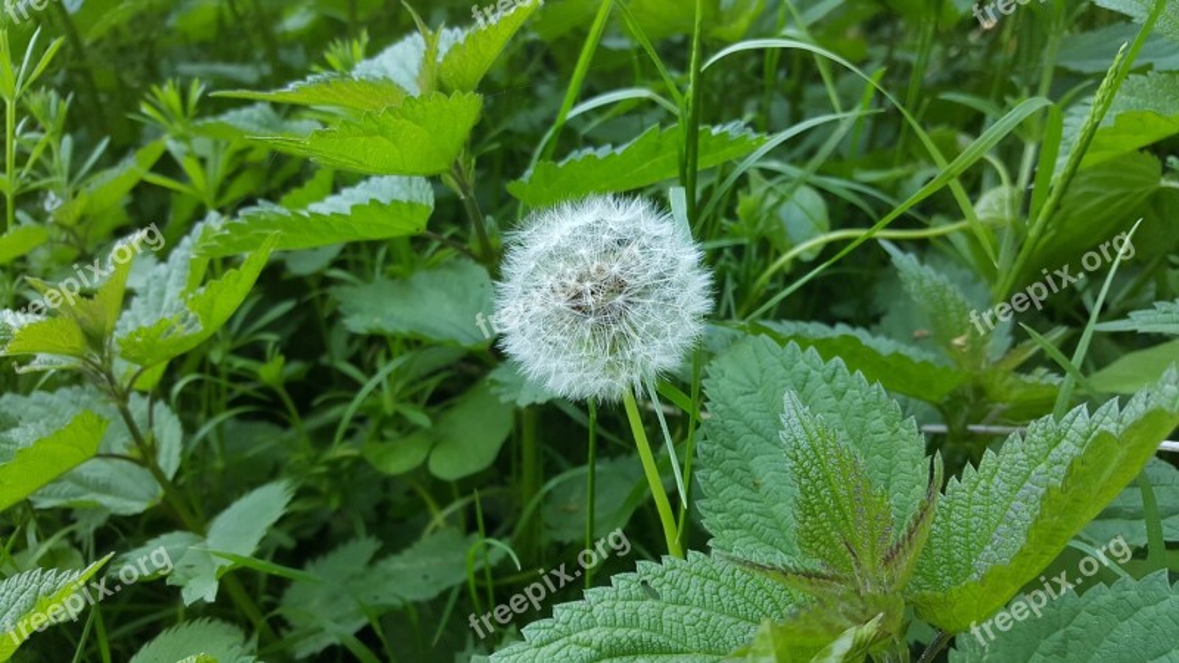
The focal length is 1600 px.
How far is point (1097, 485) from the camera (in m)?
0.27
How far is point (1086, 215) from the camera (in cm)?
40.5
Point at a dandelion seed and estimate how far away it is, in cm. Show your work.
Pixel: (602, 296)
Edges: (501, 339), (702, 255)
Size in pixels = sqrt((702 - 501)^2 + (339 - 255)^2) = 218 px
True size ≈ 4.6 cm
Distance = focal length * true size / size in pixels = 1600 * 4.6 / 218 = 33.8 cm
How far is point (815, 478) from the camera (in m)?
0.29
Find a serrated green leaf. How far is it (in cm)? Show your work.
Pixel: (631, 162)
Edges: (510, 192), (764, 136)
Size in pixels = sqrt((764 - 510)^2 + (192 - 136)^2) = 260 px
True size ≈ 6.0 cm
Distance = focal length * true size / size in pixels = 1600 * 6.0 / 260 = 36.9 cm
